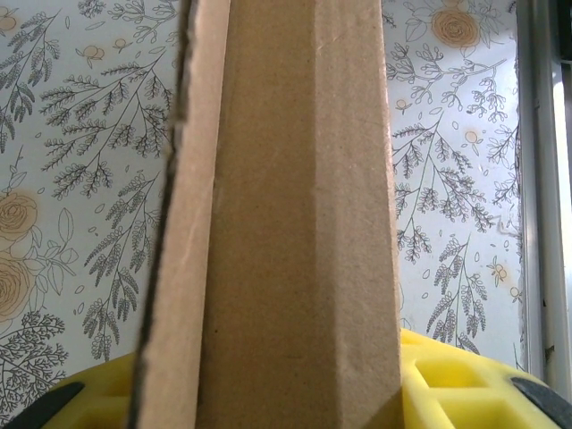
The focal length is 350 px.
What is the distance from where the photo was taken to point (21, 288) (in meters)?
0.191

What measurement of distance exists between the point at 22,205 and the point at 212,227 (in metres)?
0.196

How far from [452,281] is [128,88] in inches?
9.63

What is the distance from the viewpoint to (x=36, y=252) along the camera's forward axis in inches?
7.74

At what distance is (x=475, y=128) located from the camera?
0.249m

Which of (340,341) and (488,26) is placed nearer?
(340,341)

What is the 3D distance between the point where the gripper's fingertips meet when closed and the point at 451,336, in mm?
152

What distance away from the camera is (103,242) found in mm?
202

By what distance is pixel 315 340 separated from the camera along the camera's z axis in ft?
0.200

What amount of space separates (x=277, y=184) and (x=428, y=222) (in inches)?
7.17

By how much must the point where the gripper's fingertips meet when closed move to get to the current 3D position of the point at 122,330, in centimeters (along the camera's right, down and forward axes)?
(-9.3, 2.9, 9.6)

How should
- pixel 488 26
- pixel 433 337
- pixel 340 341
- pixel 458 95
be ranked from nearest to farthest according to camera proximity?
pixel 340 341 < pixel 433 337 < pixel 458 95 < pixel 488 26

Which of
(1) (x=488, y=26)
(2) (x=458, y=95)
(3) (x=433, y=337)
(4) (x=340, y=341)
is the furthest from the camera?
(1) (x=488, y=26)

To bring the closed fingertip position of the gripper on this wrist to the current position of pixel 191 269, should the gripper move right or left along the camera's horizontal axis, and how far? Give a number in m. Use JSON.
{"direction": "left", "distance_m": 0.019}

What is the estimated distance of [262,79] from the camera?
0.075 meters

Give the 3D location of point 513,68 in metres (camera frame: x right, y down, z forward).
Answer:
(0.174, -0.114, 0.268)

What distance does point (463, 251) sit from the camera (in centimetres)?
22.1

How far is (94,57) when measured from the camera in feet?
0.774

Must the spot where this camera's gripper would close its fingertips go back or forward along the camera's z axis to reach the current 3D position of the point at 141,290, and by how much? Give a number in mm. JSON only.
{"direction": "forward", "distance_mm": 102}

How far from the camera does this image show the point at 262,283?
0.064 meters

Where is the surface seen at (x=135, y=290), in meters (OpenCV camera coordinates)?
(-0.087, 0.043, 0.196)

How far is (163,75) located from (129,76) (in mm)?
22

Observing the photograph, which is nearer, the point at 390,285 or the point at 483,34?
the point at 390,285

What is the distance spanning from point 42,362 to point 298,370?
7.32 inches

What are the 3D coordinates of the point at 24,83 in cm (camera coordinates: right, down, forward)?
(-17.3, -8.6, 22.6)

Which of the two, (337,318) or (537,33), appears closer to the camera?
(337,318)
